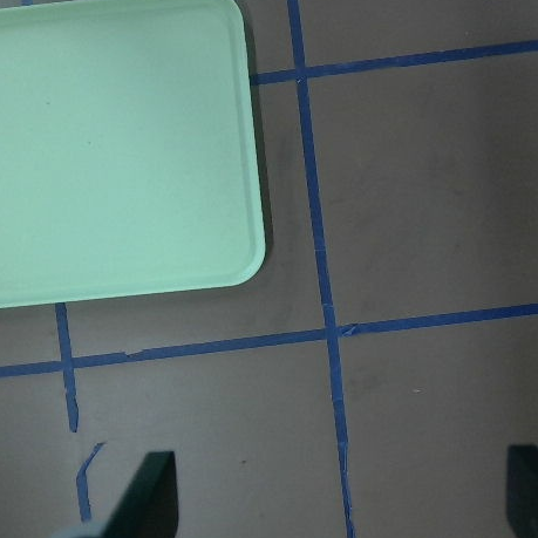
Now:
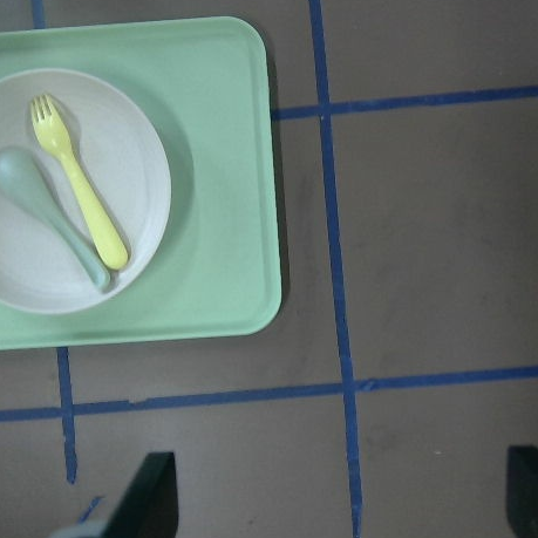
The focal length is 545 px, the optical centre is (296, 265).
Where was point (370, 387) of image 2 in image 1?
[352, 332]
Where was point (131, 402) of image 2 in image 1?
[128, 354]
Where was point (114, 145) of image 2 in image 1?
[103, 112]
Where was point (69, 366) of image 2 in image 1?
[67, 321]
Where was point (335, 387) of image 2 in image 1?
[319, 333]
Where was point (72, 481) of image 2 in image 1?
[74, 430]
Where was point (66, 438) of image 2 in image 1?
[67, 390]
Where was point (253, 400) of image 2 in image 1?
[242, 348]
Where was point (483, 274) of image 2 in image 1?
[455, 223]
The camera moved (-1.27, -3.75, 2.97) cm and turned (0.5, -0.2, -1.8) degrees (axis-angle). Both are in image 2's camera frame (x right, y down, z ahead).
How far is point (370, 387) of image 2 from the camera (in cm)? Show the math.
Match in image 1: (352, 332)
Lens distortion: small
With the camera's turn undone = (352, 332) rotated by (-0.5, 0.2, 1.8) degrees = (352, 339)
Shift in y = 339 - 387 = -48 px
Pixels from centre = 339 - 265 = 74 px
Depth = (focal length × move down - pixels from centre × move ahead) / shift = (545 × (-3.75) - 74 × 2.97) / (-48) = (-2043.75 - 219.78) / (-48) = -2263.53 / (-48) = 47.2 cm
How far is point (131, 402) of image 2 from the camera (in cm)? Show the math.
Match in image 1: (128, 354)
Lens distortion: small
With the camera's turn undone = (128, 354) rotated by (-0.5, 0.2, 1.8) degrees = (127, 353)
Shift in y = 353 - 402 = -49 px
Pixels from centre = 353 - 265 = 88 px
Depth = (focal length × move down - pixels from centre × move ahead) / shift = (545 × (-3.75) - 88 × 2.97) / (-49) = (-2043.75 - 261.36) / (-49) = -2305.11 / (-49) = 47.0 cm
